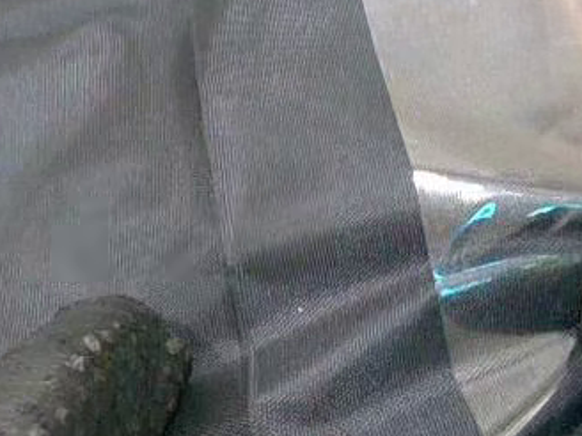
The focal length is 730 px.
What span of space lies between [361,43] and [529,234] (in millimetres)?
46

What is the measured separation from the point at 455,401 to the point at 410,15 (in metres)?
0.07

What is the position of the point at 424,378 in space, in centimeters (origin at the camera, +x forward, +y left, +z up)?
(9.9, -1.9, -2.3)

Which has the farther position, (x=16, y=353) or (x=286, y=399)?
(x=286, y=399)

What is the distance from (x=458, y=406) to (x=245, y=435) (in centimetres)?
2.9

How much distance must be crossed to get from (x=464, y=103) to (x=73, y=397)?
3.09 inches

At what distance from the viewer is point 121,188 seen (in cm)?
11.5

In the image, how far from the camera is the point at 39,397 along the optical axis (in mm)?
69

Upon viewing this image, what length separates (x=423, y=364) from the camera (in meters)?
0.10

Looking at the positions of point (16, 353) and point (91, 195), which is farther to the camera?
point (91, 195)

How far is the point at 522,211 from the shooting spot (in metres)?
0.11

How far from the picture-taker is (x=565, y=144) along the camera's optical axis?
0.11 m

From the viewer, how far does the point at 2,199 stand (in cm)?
11.4

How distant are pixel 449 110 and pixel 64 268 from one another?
0.07 meters

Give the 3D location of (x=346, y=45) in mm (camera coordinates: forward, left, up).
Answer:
(128, -10, 30)

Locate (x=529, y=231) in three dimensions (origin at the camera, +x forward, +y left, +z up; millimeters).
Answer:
(106, -36, -2)

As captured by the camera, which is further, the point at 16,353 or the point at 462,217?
the point at 462,217

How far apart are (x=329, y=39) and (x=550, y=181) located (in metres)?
0.05

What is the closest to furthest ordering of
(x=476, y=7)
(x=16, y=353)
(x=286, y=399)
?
(x=16, y=353), (x=286, y=399), (x=476, y=7)

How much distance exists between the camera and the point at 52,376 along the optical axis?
0.238 ft

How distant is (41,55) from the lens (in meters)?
0.13

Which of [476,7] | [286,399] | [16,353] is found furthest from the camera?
[476,7]

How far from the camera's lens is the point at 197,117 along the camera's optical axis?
12.1 cm
